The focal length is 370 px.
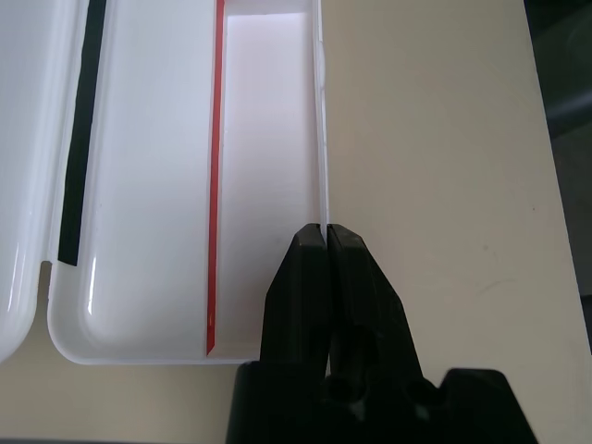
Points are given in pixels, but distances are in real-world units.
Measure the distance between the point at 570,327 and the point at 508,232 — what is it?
39 mm

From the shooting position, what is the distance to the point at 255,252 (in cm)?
13.1

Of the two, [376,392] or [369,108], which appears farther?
[369,108]

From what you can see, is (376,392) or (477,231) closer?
(376,392)

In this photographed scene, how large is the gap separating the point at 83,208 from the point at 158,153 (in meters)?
0.03

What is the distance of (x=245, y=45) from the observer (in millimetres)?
153

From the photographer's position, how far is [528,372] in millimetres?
126

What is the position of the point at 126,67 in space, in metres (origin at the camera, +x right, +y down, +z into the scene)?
(-0.069, -0.063, 0.147)

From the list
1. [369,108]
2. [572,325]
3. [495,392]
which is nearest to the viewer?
[495,392]

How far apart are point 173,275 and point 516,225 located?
0.424 feet

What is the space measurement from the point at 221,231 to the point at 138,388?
0.07 m

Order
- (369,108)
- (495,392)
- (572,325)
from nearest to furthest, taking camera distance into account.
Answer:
1. (495,392)
2. (572,325)
3. (369,108)

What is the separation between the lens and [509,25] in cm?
15.9

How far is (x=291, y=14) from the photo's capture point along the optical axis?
0.16 metres

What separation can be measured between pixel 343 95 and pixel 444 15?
0.201ft

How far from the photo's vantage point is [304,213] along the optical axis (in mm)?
135

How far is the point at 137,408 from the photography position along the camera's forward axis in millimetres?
134

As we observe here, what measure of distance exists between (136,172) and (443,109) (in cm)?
12.7

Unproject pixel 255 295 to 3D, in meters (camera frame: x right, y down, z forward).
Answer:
(-0.014, 0.025, 0.128)

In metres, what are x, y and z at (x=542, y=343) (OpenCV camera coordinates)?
(0.087, 0.043, 0.127)

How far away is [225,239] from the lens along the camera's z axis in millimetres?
133

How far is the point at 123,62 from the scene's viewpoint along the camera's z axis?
0.15m

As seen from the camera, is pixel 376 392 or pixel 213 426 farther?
pixel 213 426
